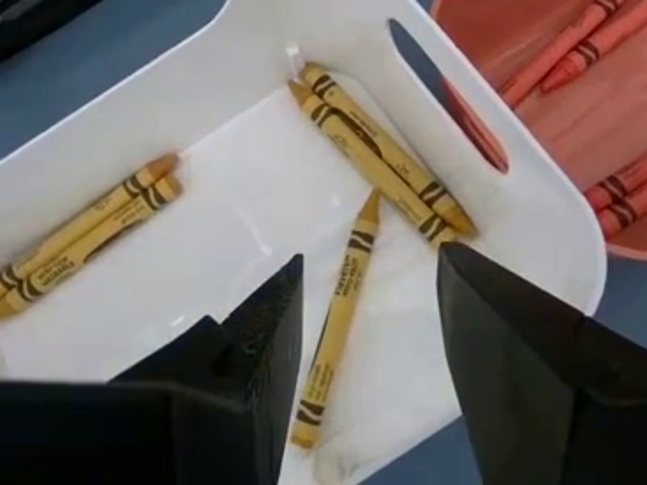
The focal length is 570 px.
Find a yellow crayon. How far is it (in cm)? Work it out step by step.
Position in the image: (360, 246)
Edge pixels: (301, 444), (376, 191)
Span in the image = sqrt((376 - 301)^2 + (444 - 191)^2) = 264 px
Physical span ≈ 9.2 cm
Distance = focal length * physical span / span in the image = 570 * 9.2 / 264 = 19.9 cm
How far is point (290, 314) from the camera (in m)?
0.080
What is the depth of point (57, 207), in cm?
21.9
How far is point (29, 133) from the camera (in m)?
0.257
